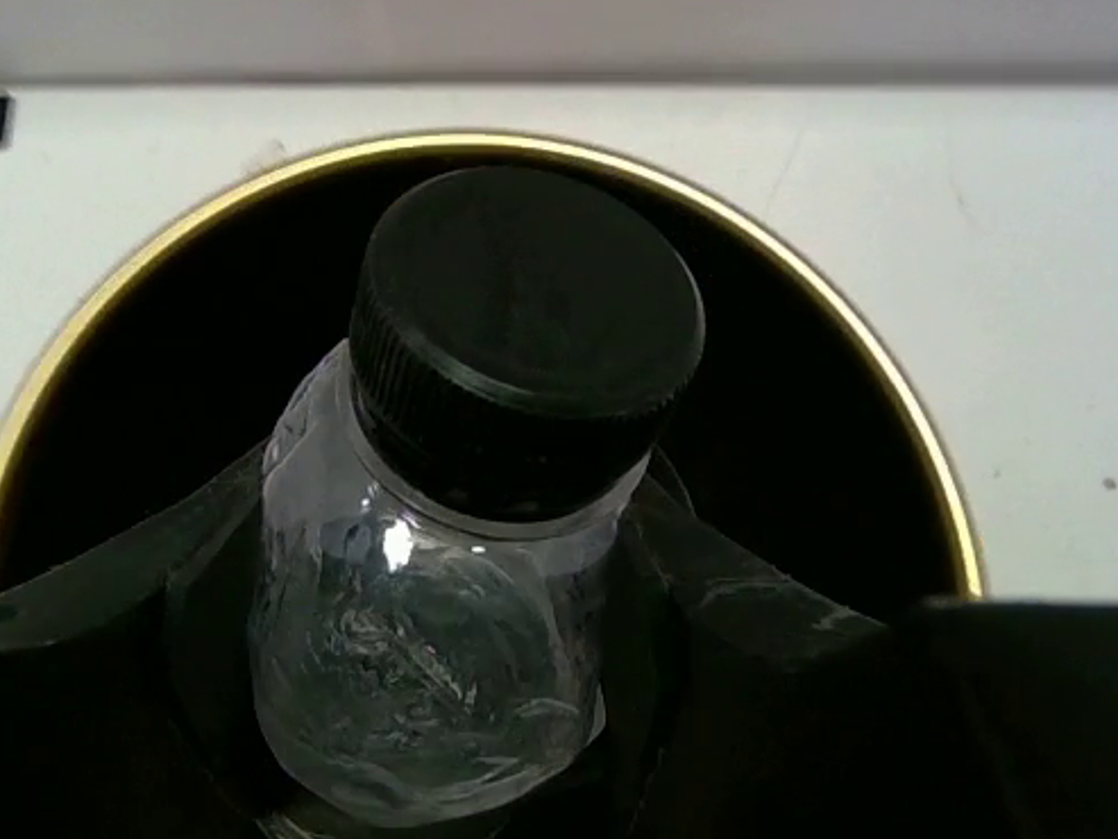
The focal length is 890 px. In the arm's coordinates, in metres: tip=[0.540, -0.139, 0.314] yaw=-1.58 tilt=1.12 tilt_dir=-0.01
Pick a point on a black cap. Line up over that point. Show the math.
Black cap: at (534, 307)
Spot straight below the gripper: (445, 455)
Gap right in the image ≈ 0.010 m
Gap up in the image ≈ 0.005 m
Image right, in the arm's axes = (cos(yaw), sin(yaw)) = (cos(-1.58), sin(-1.58)) = (-0.009, -1.000)
Image up, in the arm's axes = (-sin(yaw), cos(yaw)) = (1.000, -0.009)
Move = gap right × image right + gap up × image up = 0.010 × (-0.009, -1.000) + 0.005 × (1.000, -0.009) = (0.005, -0.010) m
Goal = tip + move = (0.540, -0.139) + (0.005, -0.010) = (0.545, -0.149) m
Distance to move = √(0.005² + (-0.010)²) = 0.011 m
Lined up already (within 0.02 m)? 0.011 < 0.02, so yes
